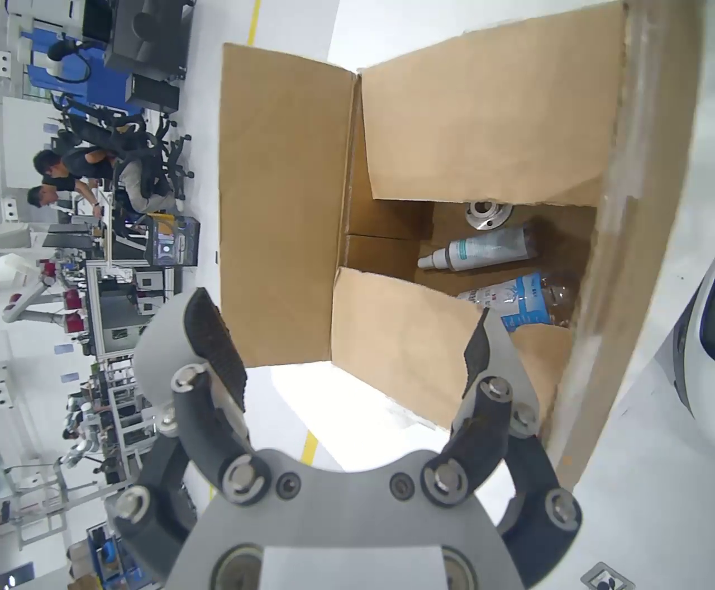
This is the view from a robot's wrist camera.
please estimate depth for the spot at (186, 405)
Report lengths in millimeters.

Estimated at 71 mm.

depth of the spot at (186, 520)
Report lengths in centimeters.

Looks like 6.7 cm.

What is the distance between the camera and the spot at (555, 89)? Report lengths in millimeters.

It's roughly 149 mm from the lens.

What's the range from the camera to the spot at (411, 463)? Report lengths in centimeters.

Somewhere near 6.2 cm.

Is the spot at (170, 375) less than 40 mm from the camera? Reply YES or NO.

NO.

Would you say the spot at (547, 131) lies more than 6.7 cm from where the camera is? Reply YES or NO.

YES.

